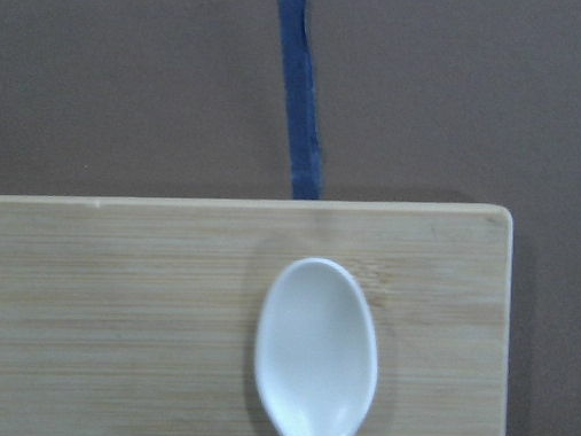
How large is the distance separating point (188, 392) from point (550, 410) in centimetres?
11.5

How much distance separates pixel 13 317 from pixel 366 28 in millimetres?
135

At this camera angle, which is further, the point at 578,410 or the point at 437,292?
the point at 578,410

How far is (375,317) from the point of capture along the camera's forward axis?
0.151 meters

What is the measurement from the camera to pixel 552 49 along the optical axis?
16.8 centimetres

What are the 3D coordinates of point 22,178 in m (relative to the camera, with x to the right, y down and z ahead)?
(-0.083, -0.012, 0.164)

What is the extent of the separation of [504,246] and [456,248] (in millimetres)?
14

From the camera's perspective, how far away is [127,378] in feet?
0.494

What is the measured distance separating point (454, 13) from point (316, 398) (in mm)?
122

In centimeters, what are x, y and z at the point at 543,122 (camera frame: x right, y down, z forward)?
(7.9, -3.0, 16.9)

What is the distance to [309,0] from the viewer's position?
6.50 inches

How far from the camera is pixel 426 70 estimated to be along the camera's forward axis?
6.58 inches

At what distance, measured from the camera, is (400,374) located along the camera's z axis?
0.498ft

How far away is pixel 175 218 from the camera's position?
0.150 metres

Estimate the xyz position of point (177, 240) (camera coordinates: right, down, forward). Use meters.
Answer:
(-0.032, 0.006, 0.150)

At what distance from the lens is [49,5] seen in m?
0.163

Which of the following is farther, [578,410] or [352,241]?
[578,410]

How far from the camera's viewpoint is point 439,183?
168 mm

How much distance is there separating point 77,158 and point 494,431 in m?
0.148

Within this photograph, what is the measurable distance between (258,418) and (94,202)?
7.7 centimetres

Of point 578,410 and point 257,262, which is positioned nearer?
point 257,262
